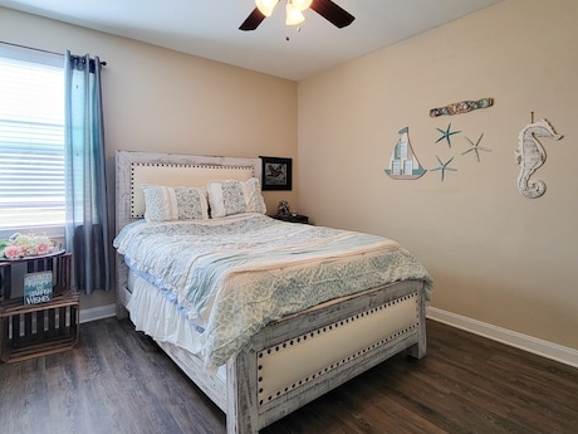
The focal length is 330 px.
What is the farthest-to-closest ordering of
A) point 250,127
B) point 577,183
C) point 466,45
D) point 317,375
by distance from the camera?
point 250,127, point 466,45, point 577,183, point 317,375

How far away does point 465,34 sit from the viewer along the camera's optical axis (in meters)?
2.78

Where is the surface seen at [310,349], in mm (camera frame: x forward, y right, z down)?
(1781, 114, 677)

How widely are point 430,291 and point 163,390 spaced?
6.32 ft

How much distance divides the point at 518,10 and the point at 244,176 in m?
3.04

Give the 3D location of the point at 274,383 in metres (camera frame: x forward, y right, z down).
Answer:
(1.66, -0.07, 0.79)

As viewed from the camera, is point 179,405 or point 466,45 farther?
point 466,45

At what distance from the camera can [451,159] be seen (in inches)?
118

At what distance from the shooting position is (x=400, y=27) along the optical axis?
2966mm

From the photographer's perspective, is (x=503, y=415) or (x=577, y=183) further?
(x=577, y=183)

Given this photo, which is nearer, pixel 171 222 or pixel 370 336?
pixel 370 336

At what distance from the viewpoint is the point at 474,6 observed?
2621 mm

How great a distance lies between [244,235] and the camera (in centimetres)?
269

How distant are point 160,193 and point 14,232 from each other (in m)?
1.22

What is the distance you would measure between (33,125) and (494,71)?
13.1ft

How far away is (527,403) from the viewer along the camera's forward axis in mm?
2044

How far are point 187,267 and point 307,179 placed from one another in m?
3.04

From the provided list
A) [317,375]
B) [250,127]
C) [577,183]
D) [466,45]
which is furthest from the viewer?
[250,127]

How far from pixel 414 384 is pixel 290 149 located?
3291 millimetres

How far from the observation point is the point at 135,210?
127 inches

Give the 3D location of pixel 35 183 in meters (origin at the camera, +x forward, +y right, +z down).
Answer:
(2.87, -2.25, -0.31)

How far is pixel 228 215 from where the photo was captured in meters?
3.43

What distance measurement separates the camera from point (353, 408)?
200 centimetres
